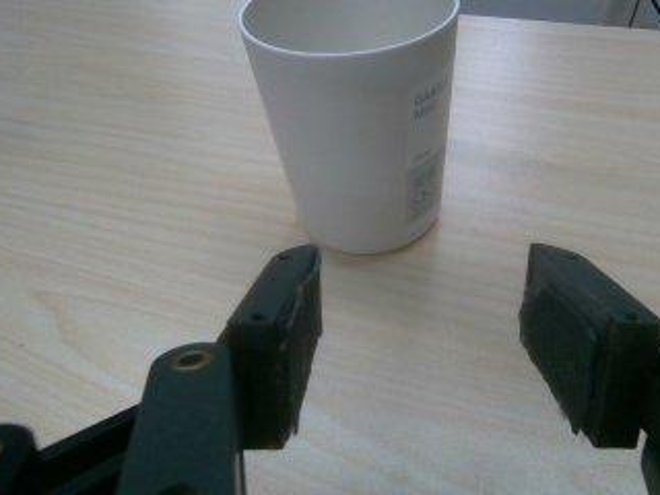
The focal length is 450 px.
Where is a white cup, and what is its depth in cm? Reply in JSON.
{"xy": [351, 56], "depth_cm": 13.3}
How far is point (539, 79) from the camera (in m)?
0.305
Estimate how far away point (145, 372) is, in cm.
17.5
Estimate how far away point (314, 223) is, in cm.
20.1
